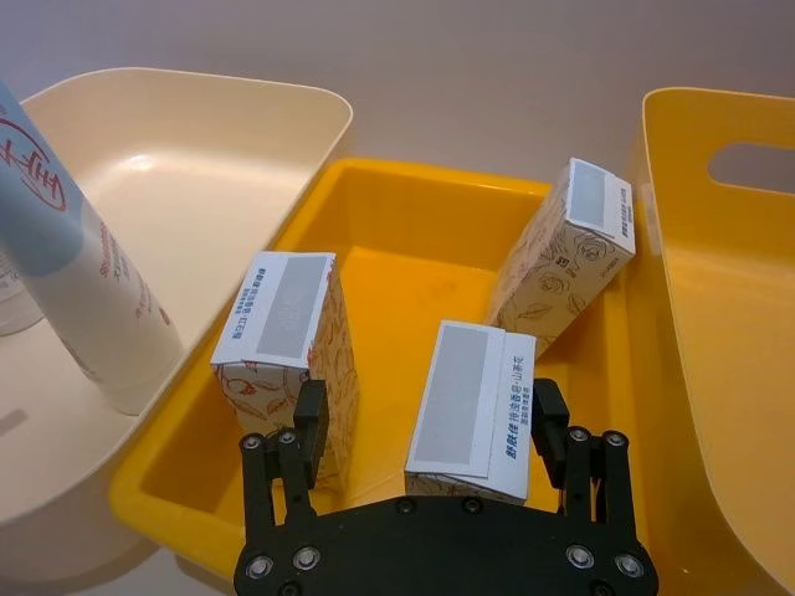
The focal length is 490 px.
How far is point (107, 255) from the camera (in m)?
0.209
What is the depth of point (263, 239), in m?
0.378
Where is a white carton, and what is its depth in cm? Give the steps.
Pixel: (470, 443)
Opposite edges: (421, 406), (531, 416)
Size in the image = sqrt((531 - 421)^2 + (416 - 406)^2) = 110 px
Actual size ≈ 3.5 cm
Depth = focal length * actual size / size in the image = 490 * 3.5 / 110 = 15.6 cm
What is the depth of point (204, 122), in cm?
42.7
